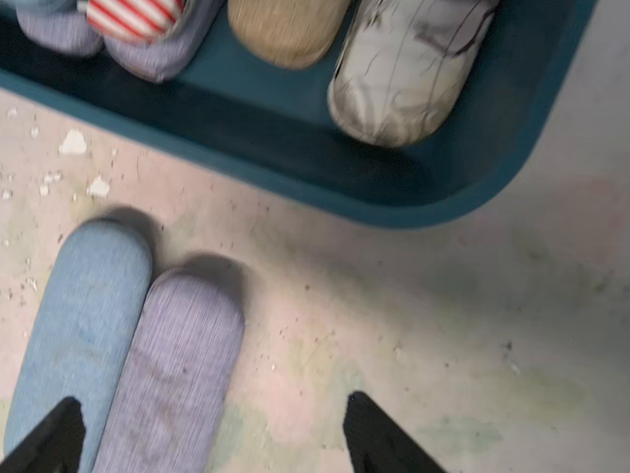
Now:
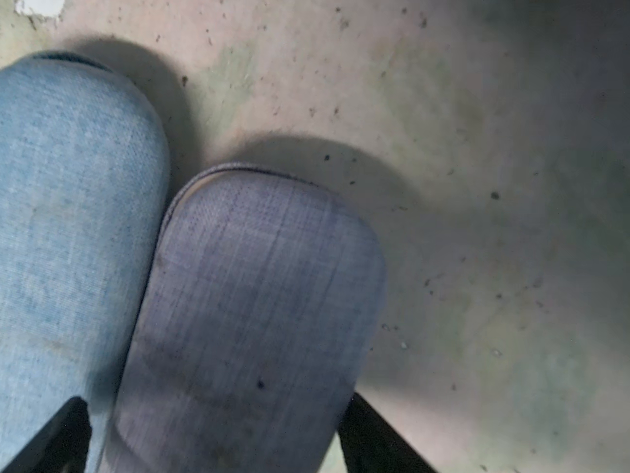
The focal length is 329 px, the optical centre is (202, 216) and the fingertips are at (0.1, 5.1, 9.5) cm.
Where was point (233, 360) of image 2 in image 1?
[173, 359]
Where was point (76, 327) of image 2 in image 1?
[101, 345]
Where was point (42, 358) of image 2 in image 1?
[83, 361]
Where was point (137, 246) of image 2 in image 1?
[134, 306]
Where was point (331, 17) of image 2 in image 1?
[228, 204]
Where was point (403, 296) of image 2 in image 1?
[270, 338]
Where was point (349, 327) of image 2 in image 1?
[224, 344]
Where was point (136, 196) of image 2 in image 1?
[135, 282]
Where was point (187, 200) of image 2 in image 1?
[157, 285]
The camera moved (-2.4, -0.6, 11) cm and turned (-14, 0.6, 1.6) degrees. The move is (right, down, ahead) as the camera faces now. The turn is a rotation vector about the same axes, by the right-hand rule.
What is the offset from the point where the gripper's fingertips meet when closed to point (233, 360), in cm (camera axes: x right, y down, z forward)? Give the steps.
Same point in image 1: (173, 359)
Lens distortion: small, but non-square pixels can throw off triangulation
Estimated depth ~ 8.4 cm
Right of the camera ~ 0.8 cm
Down from the camera ~ 3.4 cm
Offset = (right, down, depth) - fingertips = (0.8, 3.4, 8.4) - (0.1, 5.1, 9.5) = (0.7, -1.7, -1.1) cm
Would the fingertips close on that exact spot? no
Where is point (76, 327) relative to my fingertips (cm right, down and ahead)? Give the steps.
Same point in image 1: (101, 345)
Lens distortion: small, but non-square pixels can throw off triangulation
Estimated depth ~ 9.4 cm
Right of the camera ~ -3.6 cm
Down from the camera ~ 3.0 cm
Offset = (right, down, depth) - fingertips = (-3.6, 3.0, 9.4) - (0.1, 5.1, 9.5) = (-3.7, -2.1, -0.1) cm
Would the fingertips close on that exact spot? no
